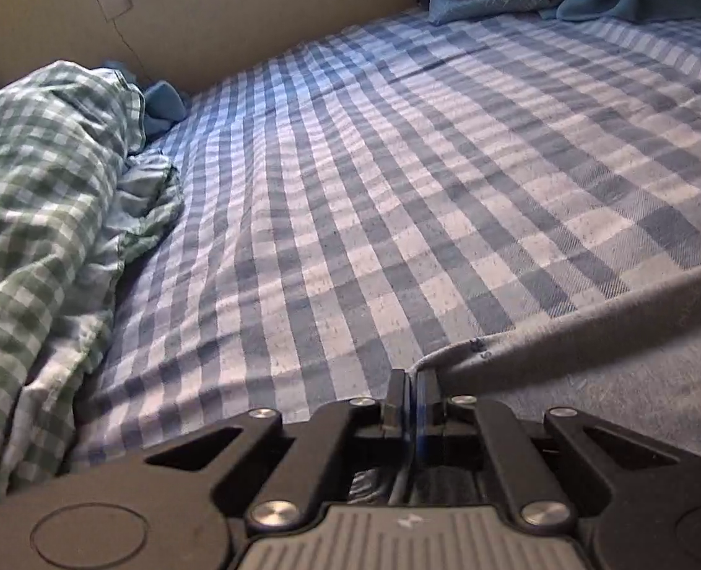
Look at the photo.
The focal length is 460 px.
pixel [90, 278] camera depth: 0.31 m
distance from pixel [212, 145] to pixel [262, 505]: 0.52 m
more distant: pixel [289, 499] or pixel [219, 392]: Pixel [219, 392]
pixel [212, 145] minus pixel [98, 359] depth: 0.23 m
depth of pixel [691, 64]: 0.33 m
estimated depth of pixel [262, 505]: 0.06 m
